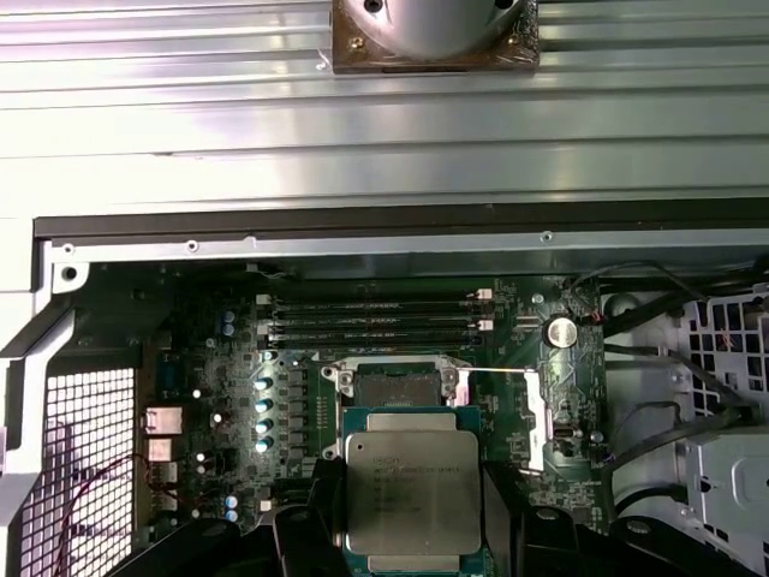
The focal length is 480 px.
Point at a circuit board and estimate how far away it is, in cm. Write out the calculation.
Pixel: (249, 357)
Edges: (182, 404), (606, 404)
Span in pixels = 606 - 182 = 424 px
Actual span ≈ 28.6 cm
Depth = focal length * actual span / span in pixels = 480 * 28.6 / 424 = 32.4 cm
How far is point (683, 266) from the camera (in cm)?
30.2
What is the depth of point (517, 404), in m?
0.323
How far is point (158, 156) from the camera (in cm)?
36.2
